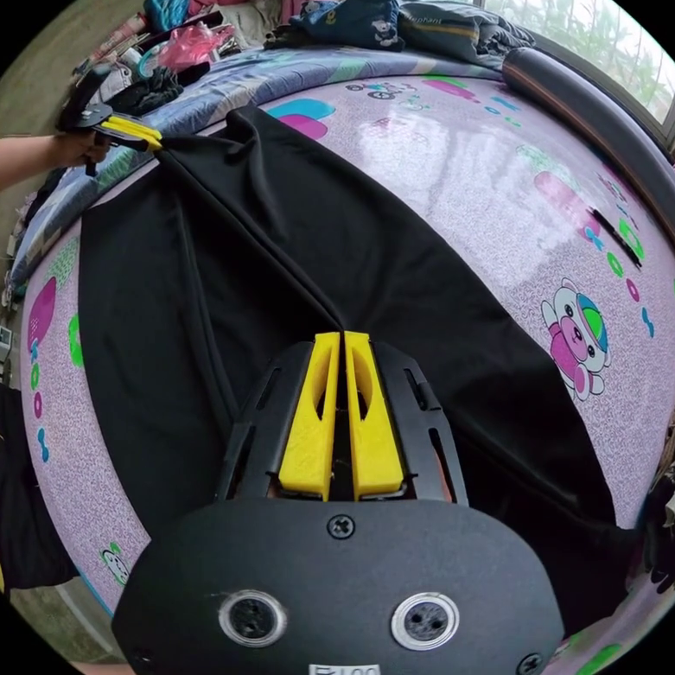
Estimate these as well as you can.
Report the depth value at pixel <521, 206>. Measure in centimeters. No need to be exact. Say it as you would aloud.
twenty-four centimetres
Range to pixel <539, 316>? Measure in centimeters. No need to be exact. Say it as you would aloud.
nineteen centimetres
Camera-to-pixel <451, 373> range? Measure in centimeters. No need to be exact. Say it as you would aloud.
seventeen centimetres
camera to pixel <540, 270> distance pls
Measure in centimeters. No need to be exact. Say it as you would aloud.
twenty-one centimetres
